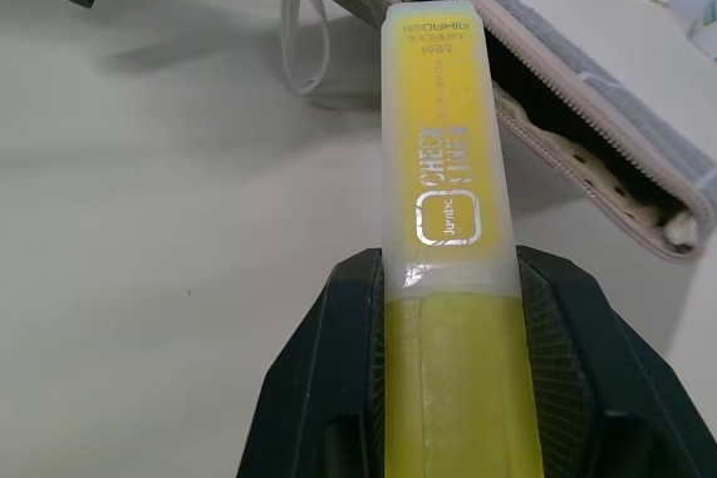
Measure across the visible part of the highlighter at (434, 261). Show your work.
Physical size: about 2.4 cm
Endpoints: (383, 262), (516, 260)
Size in pixels = sqrt((516 - 383)^2 + (262 - 260)^2) = 133 px
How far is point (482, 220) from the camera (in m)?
0.093
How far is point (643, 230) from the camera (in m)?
0.129
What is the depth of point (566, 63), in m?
0.133
